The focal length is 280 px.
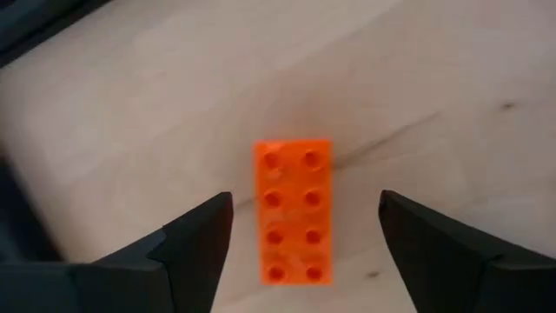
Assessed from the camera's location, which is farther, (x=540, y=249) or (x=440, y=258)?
(x=540, y=249)

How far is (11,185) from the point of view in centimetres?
14.7

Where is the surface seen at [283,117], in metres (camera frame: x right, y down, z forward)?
(0.002, -0.020, 0.138)

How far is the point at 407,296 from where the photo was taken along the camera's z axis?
5.67 inches

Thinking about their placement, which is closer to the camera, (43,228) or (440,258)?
(440,258)

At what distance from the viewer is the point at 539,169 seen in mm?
129

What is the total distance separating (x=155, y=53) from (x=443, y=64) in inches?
5.43

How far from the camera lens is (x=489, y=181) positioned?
0.132 meters

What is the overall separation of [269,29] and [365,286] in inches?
5.40

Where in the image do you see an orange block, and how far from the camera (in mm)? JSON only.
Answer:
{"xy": [294, 211], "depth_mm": 120}

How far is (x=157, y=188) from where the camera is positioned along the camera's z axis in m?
0.149

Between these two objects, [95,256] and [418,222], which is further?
[95,256]

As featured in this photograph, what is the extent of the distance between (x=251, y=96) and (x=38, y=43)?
113 millimetres

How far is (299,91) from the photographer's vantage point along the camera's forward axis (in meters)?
0.135

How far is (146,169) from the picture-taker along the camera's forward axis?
0.148m

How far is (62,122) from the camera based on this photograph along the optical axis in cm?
14.9

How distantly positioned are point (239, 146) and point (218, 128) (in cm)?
1.4

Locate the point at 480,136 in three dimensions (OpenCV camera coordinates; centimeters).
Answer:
(9.4, -1.1, 13.0)
